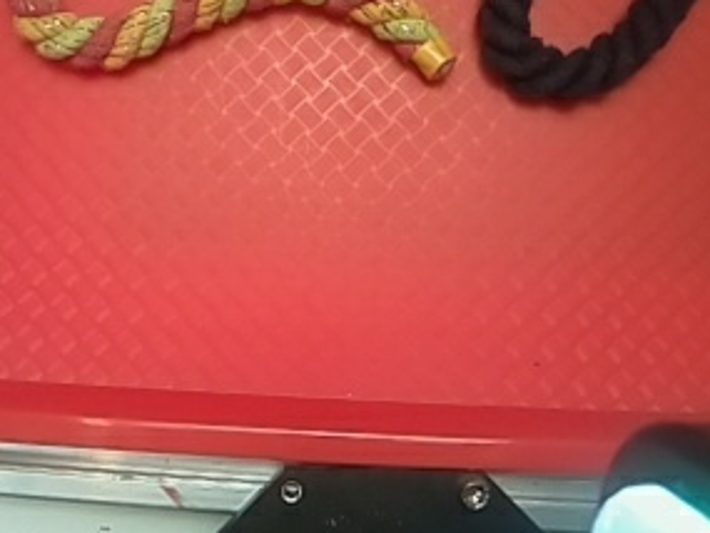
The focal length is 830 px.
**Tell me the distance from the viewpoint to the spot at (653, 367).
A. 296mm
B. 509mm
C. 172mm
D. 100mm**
A

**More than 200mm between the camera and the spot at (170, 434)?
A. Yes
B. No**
A

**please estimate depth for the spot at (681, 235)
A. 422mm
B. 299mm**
B

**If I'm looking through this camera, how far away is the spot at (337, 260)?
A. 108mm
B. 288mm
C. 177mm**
B

